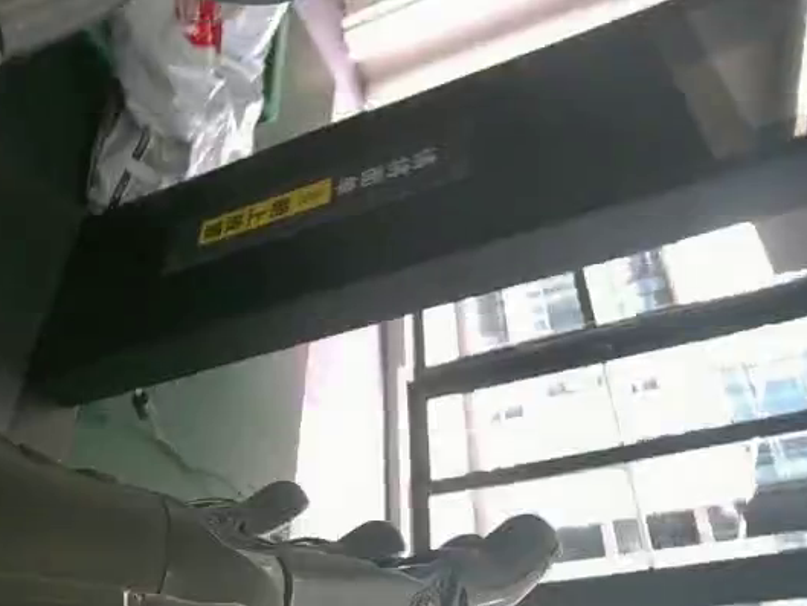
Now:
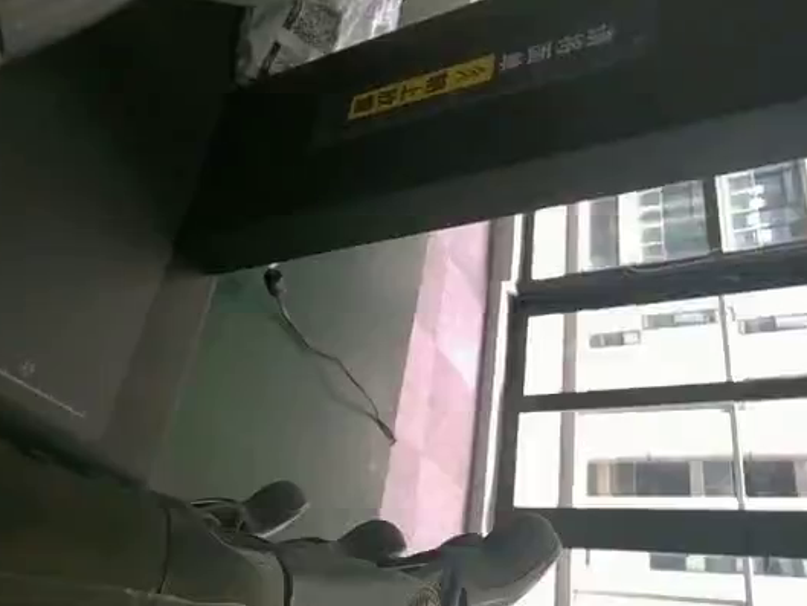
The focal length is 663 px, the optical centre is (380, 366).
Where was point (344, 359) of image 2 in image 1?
[228, 475]
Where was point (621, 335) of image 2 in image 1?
[520, 407]
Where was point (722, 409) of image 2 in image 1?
[620, 469]
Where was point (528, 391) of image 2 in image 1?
[435, 476]
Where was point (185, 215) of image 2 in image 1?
[37, 350]
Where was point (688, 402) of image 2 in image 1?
[588, 467]
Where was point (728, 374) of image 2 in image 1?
[619, 438]
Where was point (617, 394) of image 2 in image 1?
[522, 468]
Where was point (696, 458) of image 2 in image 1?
[605, 520]
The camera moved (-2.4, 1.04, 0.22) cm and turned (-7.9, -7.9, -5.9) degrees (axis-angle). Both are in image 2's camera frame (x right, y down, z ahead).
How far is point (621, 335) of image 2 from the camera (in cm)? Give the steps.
Match in image 1: (520, 407)
Lens distortion: small
Without the rotation = (520, 407) rotated by (7.9, 7.9, 5.9) degrees = (618, 335)
Disparity in x = 618 − 621 = -3 px, too small to triangulate
Depth by eye ≈ 281.5 cm
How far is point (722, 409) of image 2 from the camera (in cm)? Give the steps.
Match in image 1: (620, 469)
Lens distortion: small
Without the rotation = (620, 469) rotated by (7.9, 7.9, 5.9) degrees = (717, 410)
Disparity in x = 717 − 722 = -5 px, too small to triangulate
Depth by eye ≈ 254.1 cm
